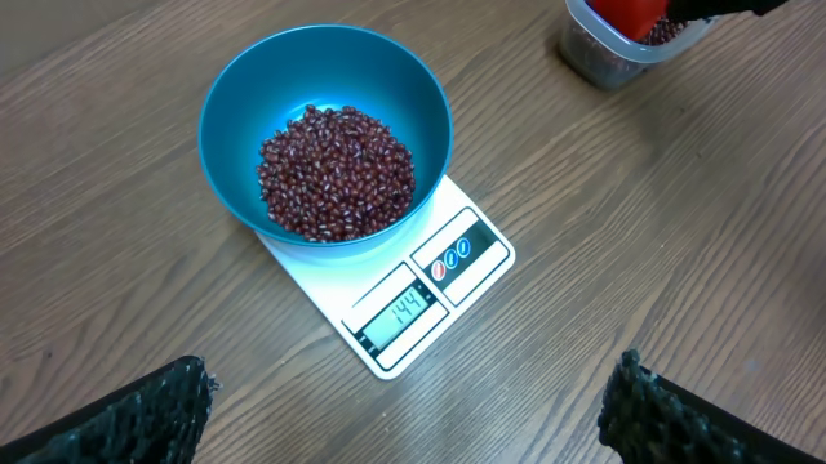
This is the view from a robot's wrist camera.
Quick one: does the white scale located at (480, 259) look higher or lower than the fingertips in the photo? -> higher
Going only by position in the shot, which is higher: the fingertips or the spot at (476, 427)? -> the fingertips
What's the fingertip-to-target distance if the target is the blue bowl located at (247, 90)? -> 279 mm
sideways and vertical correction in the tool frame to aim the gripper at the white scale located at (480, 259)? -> 54 mm right; 100 mm down
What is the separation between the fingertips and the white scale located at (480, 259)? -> 257 mm
